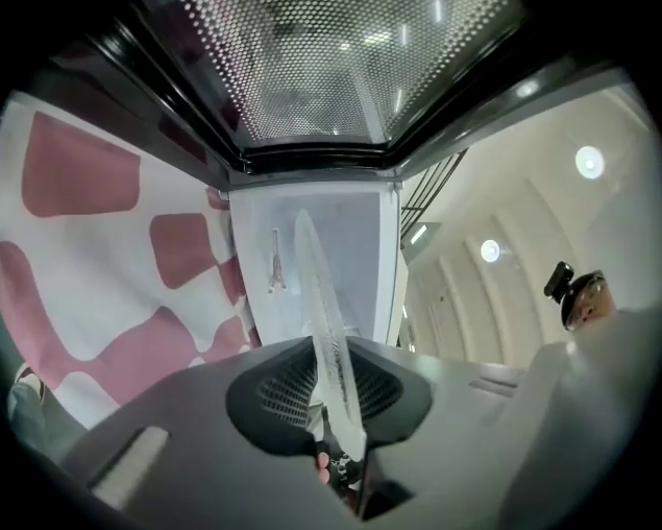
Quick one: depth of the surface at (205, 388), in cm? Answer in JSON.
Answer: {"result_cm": 4.3}
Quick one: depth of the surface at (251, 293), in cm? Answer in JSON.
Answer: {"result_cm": 22.3}
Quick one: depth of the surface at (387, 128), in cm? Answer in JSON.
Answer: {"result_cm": 10.4}
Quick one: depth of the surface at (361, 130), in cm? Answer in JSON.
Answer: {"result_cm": 11.1}
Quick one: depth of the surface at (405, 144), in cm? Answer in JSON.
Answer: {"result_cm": 11.5}
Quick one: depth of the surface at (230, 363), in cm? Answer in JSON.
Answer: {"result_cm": 6.3}
